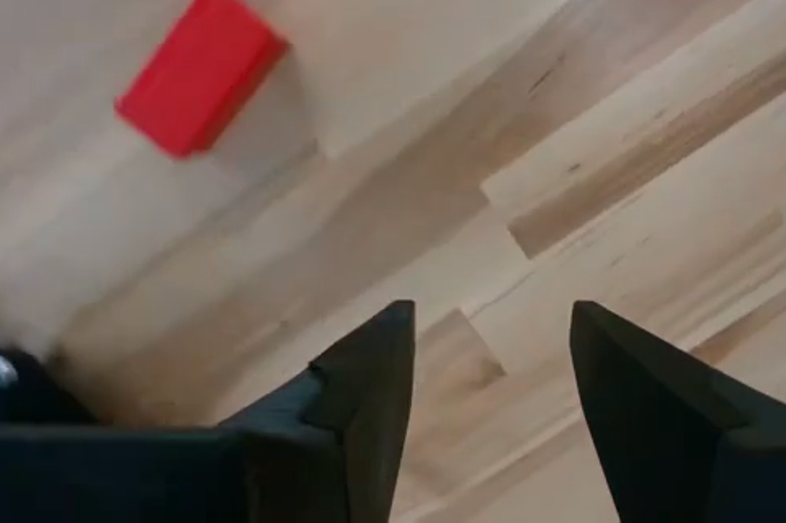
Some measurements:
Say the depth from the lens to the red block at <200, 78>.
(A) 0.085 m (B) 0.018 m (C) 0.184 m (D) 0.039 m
C
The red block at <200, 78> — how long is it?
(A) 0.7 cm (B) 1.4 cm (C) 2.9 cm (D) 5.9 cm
D
